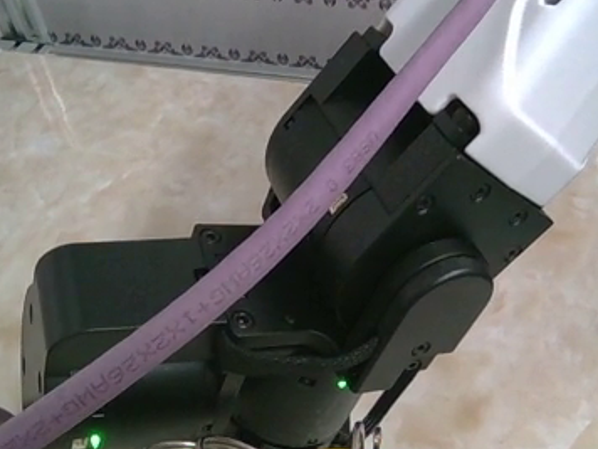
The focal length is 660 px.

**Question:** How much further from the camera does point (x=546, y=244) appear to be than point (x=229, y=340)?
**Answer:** Taking point (x=229, y=340) as the reference, point (x=546, y=244) is farther away by 318 millimeters.

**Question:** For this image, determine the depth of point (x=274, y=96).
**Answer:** From where the picture was taken, point (x=274, y=96) is about 676 millimeters away.

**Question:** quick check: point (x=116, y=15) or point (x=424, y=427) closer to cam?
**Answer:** Looking at point (x=116, y=15) and point (x=424, y=427), the camera sits closer to point (x=424, y=427).

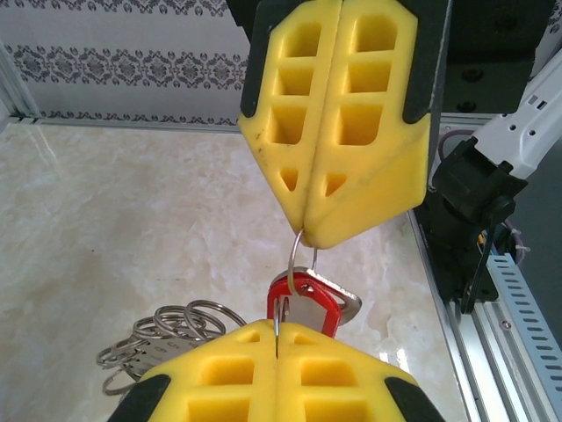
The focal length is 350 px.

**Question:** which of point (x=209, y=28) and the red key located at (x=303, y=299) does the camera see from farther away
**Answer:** Comparing point (x=209, y=28) with the red key located at (x=303, y=299), the object at greater depth is point (x=209, y=28).

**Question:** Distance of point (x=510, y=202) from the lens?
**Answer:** Point (x=510, y=202) is at a depth of 371 millimeters.

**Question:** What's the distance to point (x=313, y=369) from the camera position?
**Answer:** The distance from the camera to point (x=313, y=369) is 73 millimeters.

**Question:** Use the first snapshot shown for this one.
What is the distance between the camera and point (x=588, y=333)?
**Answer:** Along the camera's viewing axis, point (x=588, y=333) is 452 millimeters out.

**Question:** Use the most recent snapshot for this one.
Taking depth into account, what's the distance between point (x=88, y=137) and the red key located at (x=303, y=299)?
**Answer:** The distance of point (x=88, y=137) from the red key located at (x=303, y=299) is about 645 millimeters.

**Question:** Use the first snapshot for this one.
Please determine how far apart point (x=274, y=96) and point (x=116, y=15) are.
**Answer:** Taking depth into account, point (x=274, y=96) and point (x=116, y=15) are 260 millimeters apart.

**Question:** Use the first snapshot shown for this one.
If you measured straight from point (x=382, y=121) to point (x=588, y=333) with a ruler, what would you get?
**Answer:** Between point (x=382, y=121) and point (x=588, y=333), the distance is 357 millimeters.

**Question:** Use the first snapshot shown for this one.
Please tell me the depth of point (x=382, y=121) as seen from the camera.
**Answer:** Relative to the camera, point (x=382, y=121) sits at a depth of 165 millimeters.

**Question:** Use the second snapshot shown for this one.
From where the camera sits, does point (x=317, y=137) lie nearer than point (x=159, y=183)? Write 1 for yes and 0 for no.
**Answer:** 1

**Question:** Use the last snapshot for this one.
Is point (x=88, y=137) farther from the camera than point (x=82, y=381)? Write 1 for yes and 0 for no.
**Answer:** 1

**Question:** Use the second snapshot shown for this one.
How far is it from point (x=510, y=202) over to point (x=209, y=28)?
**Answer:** The distance of point (x=510, y=202) from point (x=209, y=28) is about 529 millimeters.

